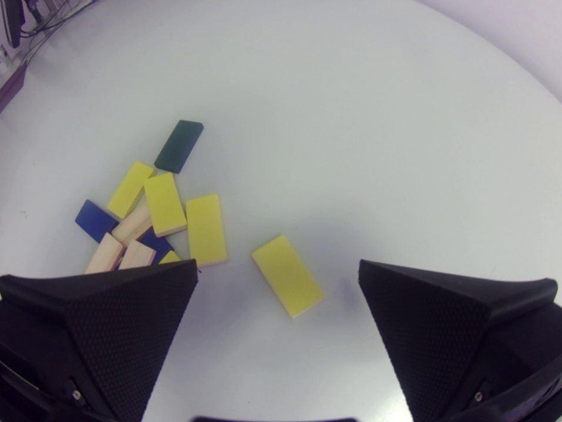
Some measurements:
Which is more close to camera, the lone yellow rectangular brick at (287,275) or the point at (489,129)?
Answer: The lone yellow rectangular brick at (287,275)
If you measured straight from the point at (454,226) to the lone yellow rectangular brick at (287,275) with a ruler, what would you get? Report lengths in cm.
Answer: 10.9 cm
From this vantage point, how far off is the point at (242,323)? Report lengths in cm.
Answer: 13.5 cm
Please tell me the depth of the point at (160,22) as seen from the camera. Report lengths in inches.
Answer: 11.0 in
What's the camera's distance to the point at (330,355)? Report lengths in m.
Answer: 0.125 m
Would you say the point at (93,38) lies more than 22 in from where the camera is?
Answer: Nope
